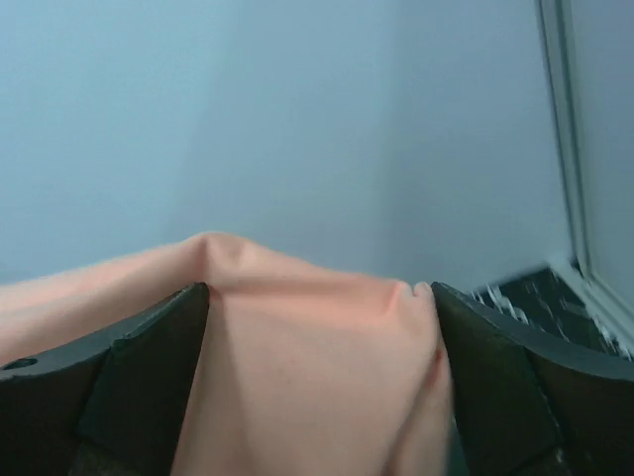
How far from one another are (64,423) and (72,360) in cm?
1.3

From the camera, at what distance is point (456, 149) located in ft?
1.97

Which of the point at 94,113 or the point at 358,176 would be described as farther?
the point at 358,176

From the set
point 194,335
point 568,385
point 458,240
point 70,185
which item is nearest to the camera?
point 568,385

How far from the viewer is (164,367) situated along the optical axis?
0.360 feet

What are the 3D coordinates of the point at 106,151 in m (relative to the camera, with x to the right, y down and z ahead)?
(-0.303, -0.128, 0.544)

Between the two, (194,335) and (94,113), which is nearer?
(194,335)

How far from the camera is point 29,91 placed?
1.588 feet

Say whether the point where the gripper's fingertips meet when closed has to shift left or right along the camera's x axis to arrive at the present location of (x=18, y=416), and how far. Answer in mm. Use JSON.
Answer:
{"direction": "left", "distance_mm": 43}

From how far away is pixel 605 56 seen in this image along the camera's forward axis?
0.43 metres

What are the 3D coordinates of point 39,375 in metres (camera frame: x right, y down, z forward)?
(-0.047, 0.022, 0.064)

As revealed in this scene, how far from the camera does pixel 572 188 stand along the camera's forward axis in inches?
24.95

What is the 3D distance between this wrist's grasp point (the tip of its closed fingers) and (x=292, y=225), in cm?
51.9

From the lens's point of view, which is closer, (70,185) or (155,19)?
(155,19)

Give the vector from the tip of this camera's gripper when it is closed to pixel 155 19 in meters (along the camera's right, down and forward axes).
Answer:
(-0.193, -0.281, 0.301)

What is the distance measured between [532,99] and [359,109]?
255mm

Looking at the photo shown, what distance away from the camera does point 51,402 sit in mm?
64

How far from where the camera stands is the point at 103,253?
65.5cm

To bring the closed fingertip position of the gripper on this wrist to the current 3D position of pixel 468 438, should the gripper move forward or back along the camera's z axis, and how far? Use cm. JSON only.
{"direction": "back", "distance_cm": 3.7}

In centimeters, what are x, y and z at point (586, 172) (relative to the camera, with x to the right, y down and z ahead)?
(40.1, -10.6, 57.9)

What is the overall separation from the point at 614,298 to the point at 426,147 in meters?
0.39

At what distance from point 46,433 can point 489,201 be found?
707 millimetres

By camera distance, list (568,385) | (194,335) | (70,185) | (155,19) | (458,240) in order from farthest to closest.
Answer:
1. (458,240)
2. (70,185)
3. (155,19)
4. (194,335)
5. (568,385)

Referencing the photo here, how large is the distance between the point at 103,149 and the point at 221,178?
166mm

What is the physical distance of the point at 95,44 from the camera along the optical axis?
460mm

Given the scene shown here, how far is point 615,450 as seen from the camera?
2.34 inches
